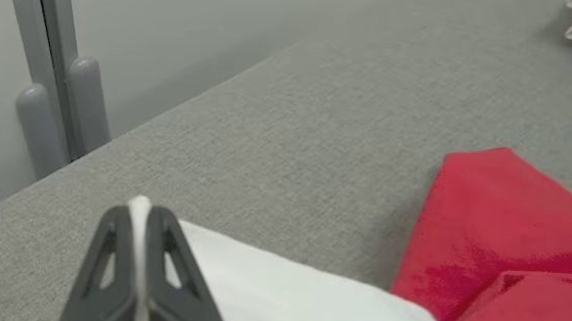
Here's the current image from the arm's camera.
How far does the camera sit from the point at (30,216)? 24.5 centimetres
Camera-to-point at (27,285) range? 21.5 centimetres
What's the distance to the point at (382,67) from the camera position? 37.3 centimetres
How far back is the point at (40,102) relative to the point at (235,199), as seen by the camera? 25.3 centimetres
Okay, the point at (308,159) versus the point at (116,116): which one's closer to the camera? the point at (308,159)
